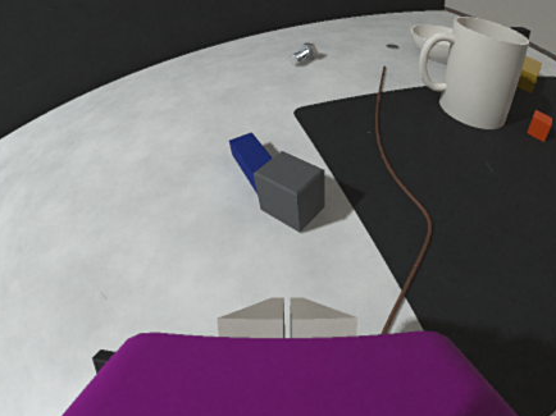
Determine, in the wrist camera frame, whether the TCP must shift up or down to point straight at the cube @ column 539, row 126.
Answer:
up
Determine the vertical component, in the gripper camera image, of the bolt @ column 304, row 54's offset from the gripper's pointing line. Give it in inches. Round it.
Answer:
9 inches up
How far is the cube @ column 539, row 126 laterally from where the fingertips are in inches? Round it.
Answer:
12 inches right
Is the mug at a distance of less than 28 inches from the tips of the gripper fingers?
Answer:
yes
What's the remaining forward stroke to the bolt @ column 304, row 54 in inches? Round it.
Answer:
14 inches
